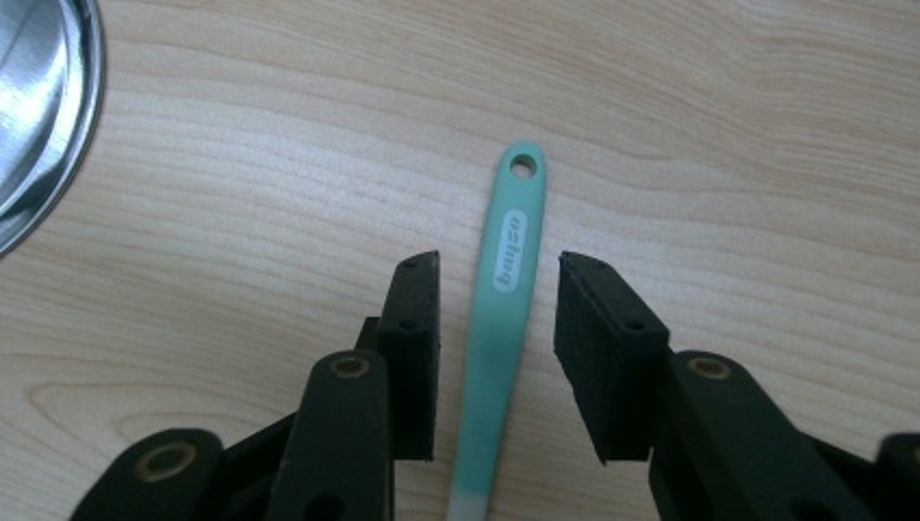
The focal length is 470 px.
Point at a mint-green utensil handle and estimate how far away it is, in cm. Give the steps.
Position in the image: (502, 315)
Opposite edges: (470, 328), (524, 337)
Size in pixels = √((524 − 470)² + (337 − 328)²) = 55 px
True size ≈ 1.6 cm
Distance = focal length × true size / size in pixels = 470 × 1.6 / 55 = 13.7 cm
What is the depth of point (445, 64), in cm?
15.2
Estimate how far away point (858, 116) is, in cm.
15.2
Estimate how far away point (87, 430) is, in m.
0.142
